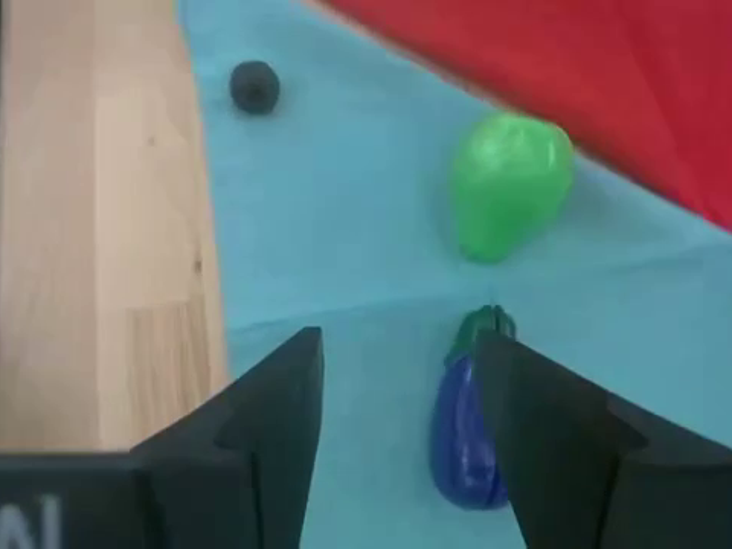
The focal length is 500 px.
pixel 629,38 observed depth (millimeters): 252
pixel 401,510 → pixel 298,86 length (millimeters): 199
spatial distance pixel 410,75 to pixel 592,61 (millimeters): 92
deeper of pixel 592,61 and pixel 401,510: pixel 592,61
pixel 629,38 to pixel 51,177 dist (millimeters): 296
